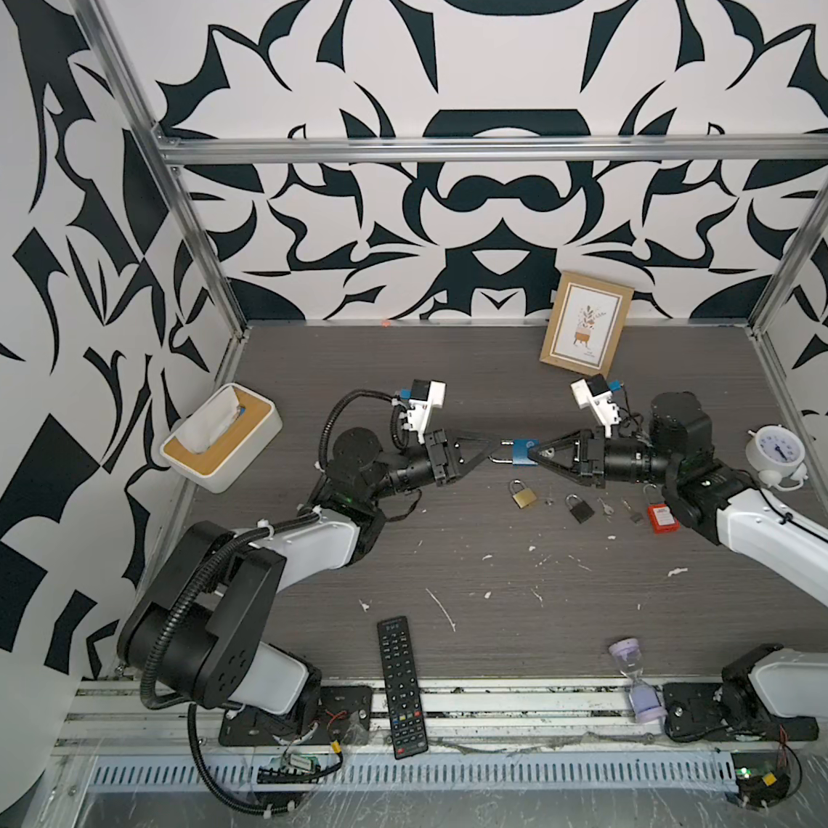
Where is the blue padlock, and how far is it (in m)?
(524, 452), 0.748 m
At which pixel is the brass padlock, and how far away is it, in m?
(525, 497), 0.975 m
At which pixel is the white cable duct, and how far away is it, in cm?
(146, 773), 71.3 cm
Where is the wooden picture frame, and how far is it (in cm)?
(587, 321), 111.7 cm
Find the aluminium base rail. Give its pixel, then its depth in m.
(524, 713), 0.770 m
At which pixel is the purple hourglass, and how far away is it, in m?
(644, 693), 0.756 m
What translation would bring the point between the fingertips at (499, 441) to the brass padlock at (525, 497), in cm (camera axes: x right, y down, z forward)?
5.6, 12.3, 21.3
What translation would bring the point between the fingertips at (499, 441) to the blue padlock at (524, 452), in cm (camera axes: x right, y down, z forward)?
3.4, 1.3, -1.4
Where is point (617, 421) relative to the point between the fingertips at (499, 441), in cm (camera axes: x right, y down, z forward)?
15.7, -2.9, -2.3
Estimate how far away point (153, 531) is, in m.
0.96
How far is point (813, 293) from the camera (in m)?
1.10
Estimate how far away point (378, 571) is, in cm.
88.7
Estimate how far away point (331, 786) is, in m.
0.70
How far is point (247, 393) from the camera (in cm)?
104.0
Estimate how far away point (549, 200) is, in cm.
105.6
